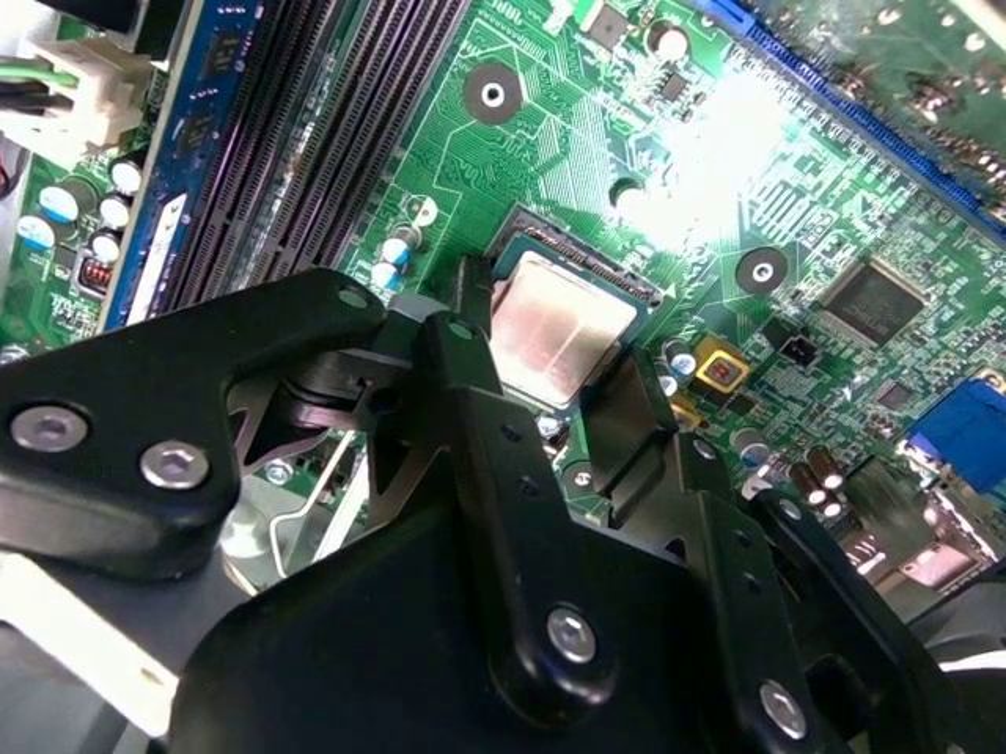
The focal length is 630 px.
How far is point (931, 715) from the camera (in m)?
0.09
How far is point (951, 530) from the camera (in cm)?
15.9
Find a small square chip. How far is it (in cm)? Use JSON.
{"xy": [871, 302], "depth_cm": 15.0}
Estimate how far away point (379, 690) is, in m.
0.06
